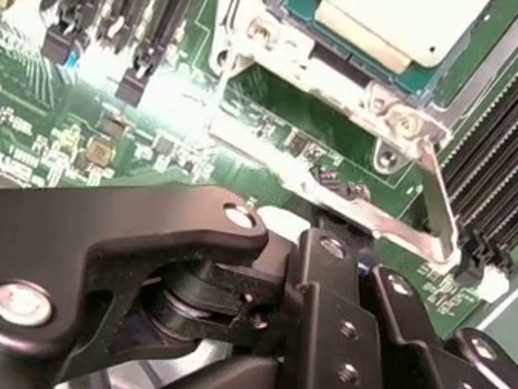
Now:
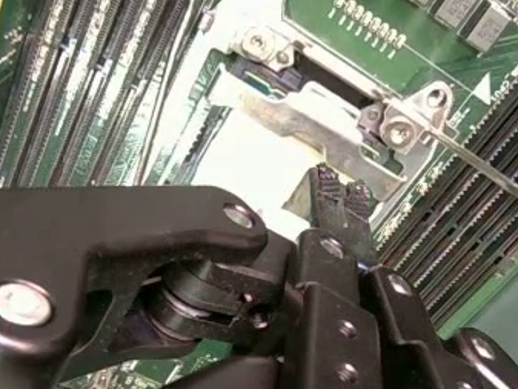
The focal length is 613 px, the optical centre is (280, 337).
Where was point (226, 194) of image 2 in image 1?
moved
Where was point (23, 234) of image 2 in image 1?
on the gripper
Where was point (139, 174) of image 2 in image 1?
out of view
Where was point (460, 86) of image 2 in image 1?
out of view
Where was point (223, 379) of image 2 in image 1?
on the gripper
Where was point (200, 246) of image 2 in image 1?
on the gripper
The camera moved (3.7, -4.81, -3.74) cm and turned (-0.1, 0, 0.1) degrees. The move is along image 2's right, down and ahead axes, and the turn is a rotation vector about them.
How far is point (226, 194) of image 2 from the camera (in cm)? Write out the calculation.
Match in image 1: it moved, so can't triangulate
Depth by eye ≈ 12.5 cm
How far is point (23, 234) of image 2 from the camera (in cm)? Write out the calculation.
Match in image 1: it moves with the camera, so can't triangulate
Depth by eye ≈ 8.3 cm
